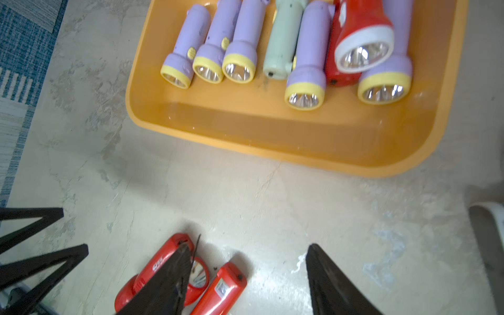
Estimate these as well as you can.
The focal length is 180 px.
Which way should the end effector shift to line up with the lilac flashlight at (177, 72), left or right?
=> To center on the lilac flashlight at (177, 72), the arm must translate left.
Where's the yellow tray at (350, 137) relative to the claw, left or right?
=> With the gripper as reference, the yellow tray at (350, 137) sits to the right.
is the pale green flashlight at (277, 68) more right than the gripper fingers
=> Yes.
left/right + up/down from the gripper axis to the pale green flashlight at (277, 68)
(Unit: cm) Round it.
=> In the gripper's frame, pointing the fingers straight at the pale green flashlight at (277, 68) calls for a shift of 3 centimeters right and 8 centimeters up.
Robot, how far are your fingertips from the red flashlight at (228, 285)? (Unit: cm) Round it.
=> Measured at the fingertips, my distance to the red flashlight at (228, 285) is 15 centimeters.
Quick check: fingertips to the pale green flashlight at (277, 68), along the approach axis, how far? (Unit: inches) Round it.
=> The forward offset of the pale green flashlight at (277, 68) from the gripper's fingertips along the approach axis is 7 inches.
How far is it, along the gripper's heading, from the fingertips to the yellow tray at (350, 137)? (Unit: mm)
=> The forward offset of the yellow tray at (350, 137) from the gripper's fingertips along the approach axis is 142 millimeters.
